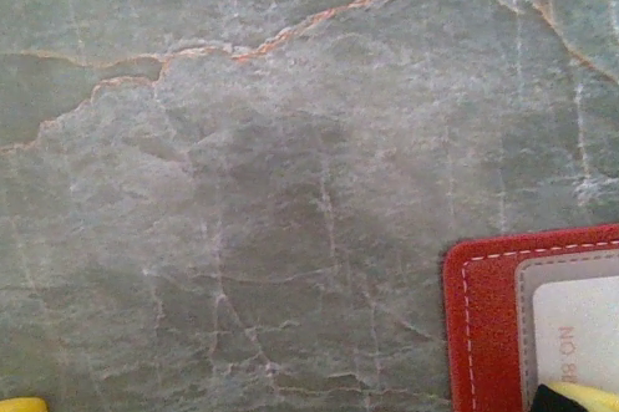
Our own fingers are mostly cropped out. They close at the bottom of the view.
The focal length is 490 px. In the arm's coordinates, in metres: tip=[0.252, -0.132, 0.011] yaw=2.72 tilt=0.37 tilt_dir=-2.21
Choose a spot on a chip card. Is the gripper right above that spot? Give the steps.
Chip card: pixel (607, 331)
Where the gripper would land: (287, 401)
Error right in the image ≈ 0.064 m
Error up in the image ≈ 0.012 m
Image right, in the arm's axes = (cos(yaw), sin(yaw)) = (cos(2.72), sin(2.72)) = (-0.912, 0.409)
Image up, in the arm's axes = (-sin(yaw), cos(yaw)) = (-0.409, -0.912)
Move = error right × image right + error up × image up = 0.064 × (-0.912, 0.409) + 0.012 × (-0.409, -0.912) = (-0.063, 0.015) m
Goal = tip + move = (0.252, -0.132) + (-0.063, 0.015) = (0.189, -0.117) m
Distance to move = √((-0.063)² + 0.015²) = 0.065 m
Lined up (within 0.02 m)? 0.065 ≥ 0.02, so no
